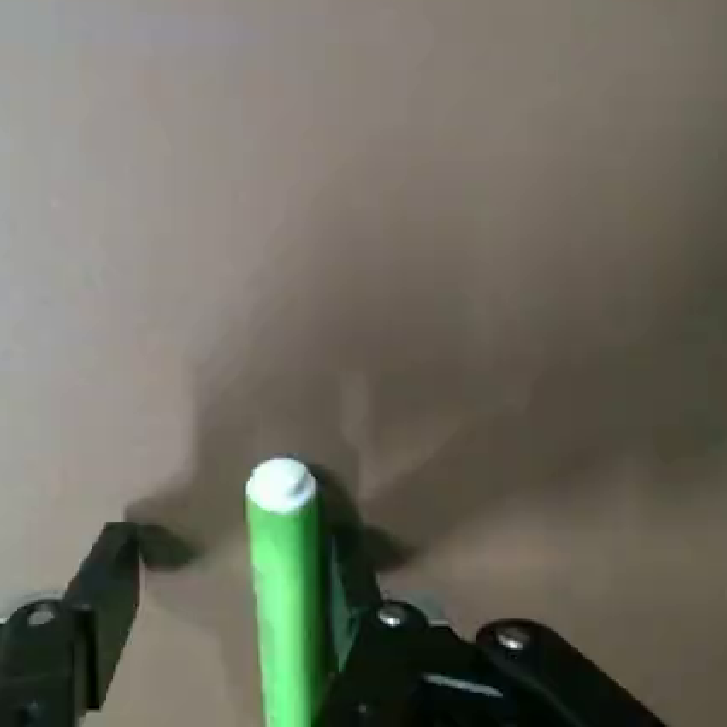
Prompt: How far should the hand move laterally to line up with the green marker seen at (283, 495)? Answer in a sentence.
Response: The horizontal offset in the image from the tool tip to the green marker is 11 mm right.

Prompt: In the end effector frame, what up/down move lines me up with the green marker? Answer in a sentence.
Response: The gripper's vertical error to the green marker, expressed in its own frame, is 20 mm up.

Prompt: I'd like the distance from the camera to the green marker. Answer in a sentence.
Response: The green marker has a depth from the camera of 138 mm.

